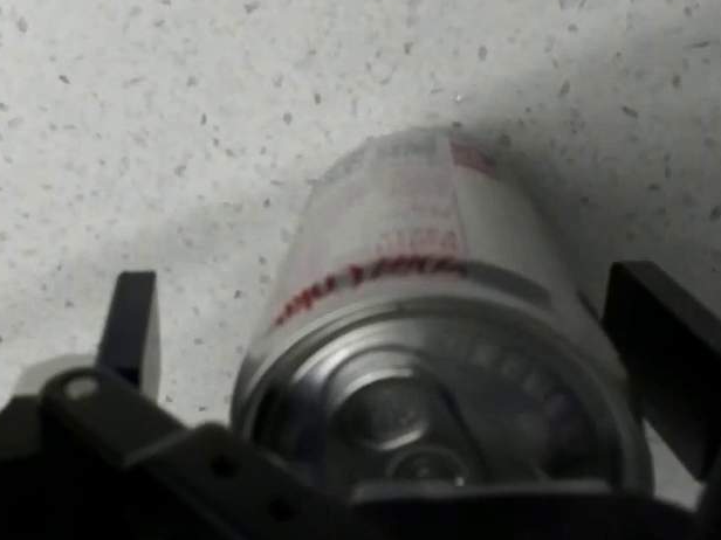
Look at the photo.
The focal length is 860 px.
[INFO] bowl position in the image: not visible
